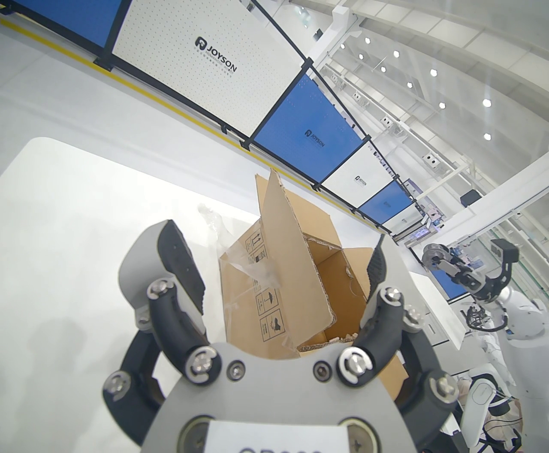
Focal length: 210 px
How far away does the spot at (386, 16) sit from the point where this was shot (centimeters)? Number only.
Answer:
466.4
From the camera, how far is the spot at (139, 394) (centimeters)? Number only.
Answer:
6.2
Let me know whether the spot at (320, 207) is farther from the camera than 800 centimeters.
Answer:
no
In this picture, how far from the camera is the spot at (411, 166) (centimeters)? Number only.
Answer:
599.1
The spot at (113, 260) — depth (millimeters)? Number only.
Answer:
326
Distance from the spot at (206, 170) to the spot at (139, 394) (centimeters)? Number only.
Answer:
184.8
